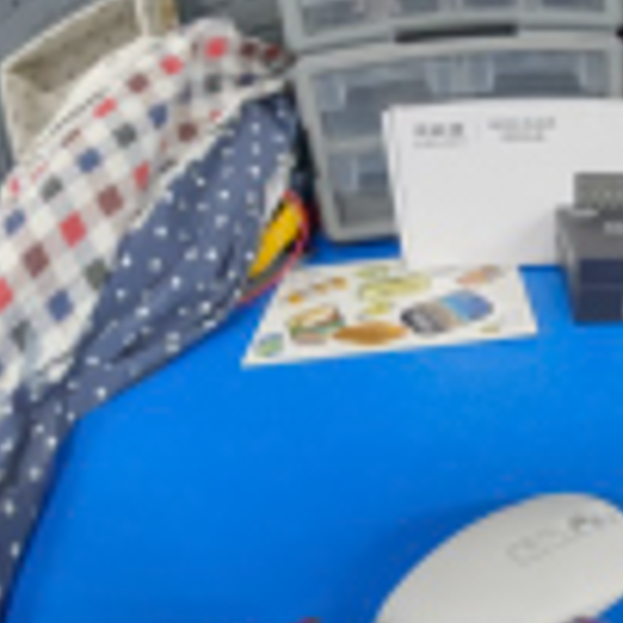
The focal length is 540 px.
farther object (the point at column 441, row 484 | the point at column 107, row 52):
The point at column 107, row 52
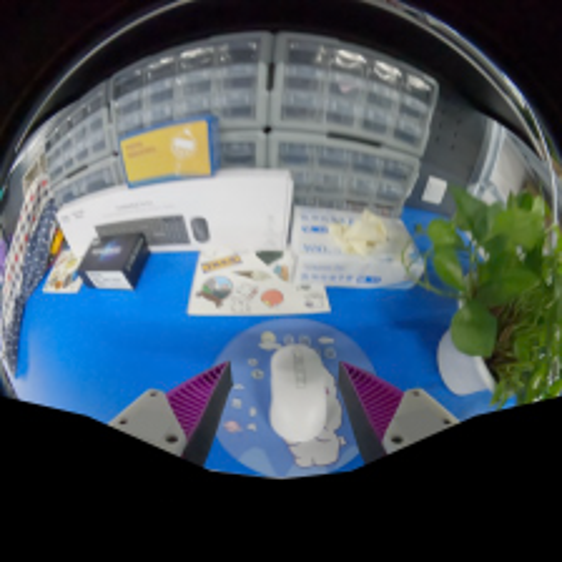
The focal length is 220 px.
farther object (the point at column 232, row 151 | the point at column 237, row 111):
The point at column 232, row 151
